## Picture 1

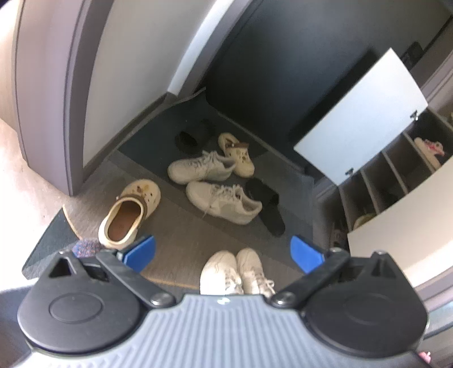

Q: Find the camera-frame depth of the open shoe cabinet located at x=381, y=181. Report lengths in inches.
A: 40 inches
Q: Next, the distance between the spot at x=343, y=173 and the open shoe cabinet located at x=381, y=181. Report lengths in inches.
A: 11 inches
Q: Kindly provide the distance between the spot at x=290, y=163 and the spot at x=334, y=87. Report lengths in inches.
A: 22 inches
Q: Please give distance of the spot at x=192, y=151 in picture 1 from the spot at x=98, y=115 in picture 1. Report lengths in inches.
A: 18 inches
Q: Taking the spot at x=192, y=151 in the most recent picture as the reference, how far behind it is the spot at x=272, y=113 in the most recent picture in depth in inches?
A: 11 inches
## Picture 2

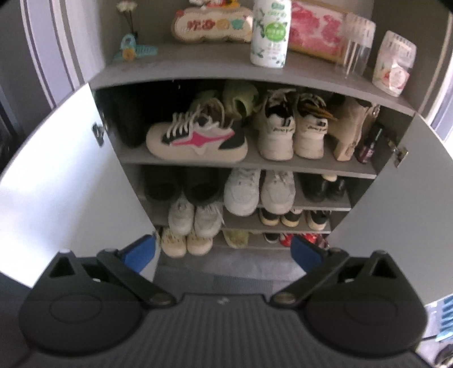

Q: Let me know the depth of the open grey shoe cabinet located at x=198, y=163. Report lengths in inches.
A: 20 inches
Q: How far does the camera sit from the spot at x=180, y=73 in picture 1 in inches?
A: 35 inches
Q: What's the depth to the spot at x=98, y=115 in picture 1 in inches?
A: 18 inches
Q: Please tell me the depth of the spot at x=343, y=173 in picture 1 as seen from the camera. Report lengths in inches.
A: 42 inches
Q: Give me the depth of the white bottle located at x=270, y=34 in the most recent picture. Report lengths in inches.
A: 11 inches
